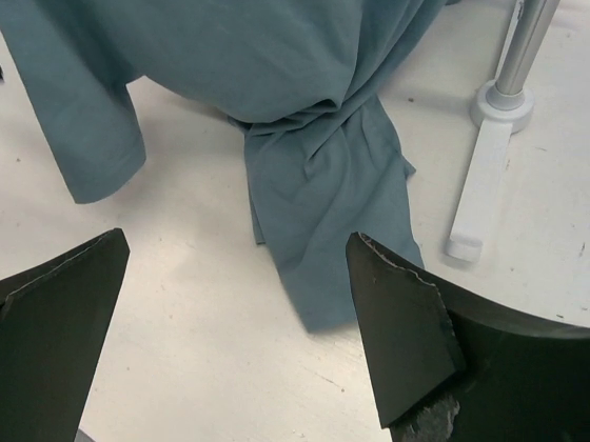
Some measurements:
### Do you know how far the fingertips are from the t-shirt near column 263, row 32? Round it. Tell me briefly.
The t-shirt near column 263, row 32 is located 25 centimeters from the end effector's fingertips.

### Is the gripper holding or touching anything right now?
No, the dark jaws are open and don't appear to be holding anything.

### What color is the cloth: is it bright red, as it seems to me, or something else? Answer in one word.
Blue-gray

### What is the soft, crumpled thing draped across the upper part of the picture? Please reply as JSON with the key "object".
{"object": "piece of fabric"}

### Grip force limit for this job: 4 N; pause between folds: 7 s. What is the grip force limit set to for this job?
The grip force limit is set to 4 N.

